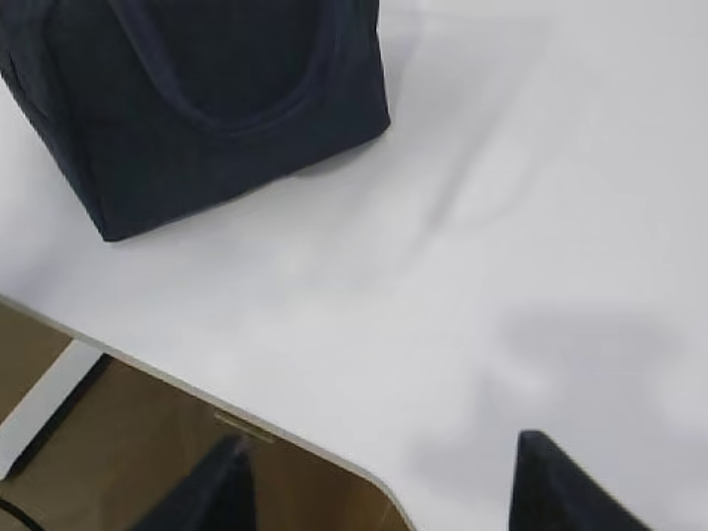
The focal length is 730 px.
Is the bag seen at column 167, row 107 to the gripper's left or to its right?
left

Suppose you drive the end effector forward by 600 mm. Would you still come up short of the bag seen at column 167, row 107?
nope

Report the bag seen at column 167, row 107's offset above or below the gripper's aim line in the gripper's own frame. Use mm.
13 mm up

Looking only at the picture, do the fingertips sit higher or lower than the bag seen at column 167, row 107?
lower

